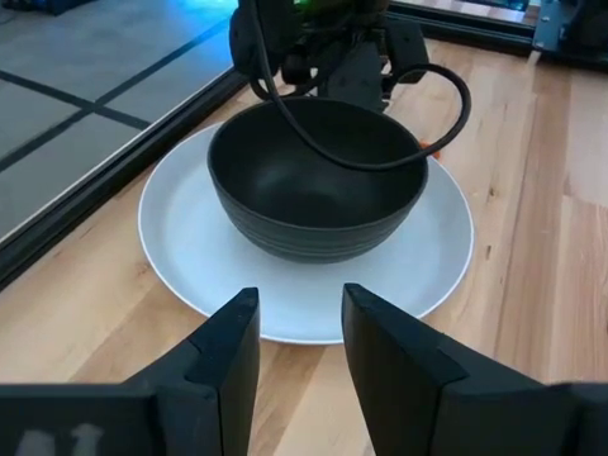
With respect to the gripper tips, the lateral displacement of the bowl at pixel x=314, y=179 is 3 cm right.
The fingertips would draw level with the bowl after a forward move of 24 cm.
